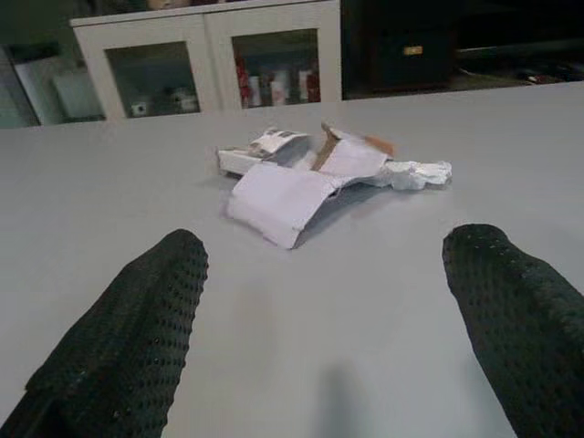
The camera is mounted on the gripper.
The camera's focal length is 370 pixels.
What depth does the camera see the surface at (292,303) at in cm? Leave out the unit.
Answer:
26.0
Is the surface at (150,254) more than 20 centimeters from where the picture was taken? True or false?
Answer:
false
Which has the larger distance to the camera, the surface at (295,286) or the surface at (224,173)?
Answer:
surface at (224,173)
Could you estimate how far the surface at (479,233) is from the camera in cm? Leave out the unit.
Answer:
8.8
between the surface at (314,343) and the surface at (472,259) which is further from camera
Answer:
surface at (314,343)
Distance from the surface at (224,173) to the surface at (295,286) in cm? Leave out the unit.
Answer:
23.1
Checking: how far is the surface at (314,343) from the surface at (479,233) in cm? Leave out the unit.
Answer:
16.1
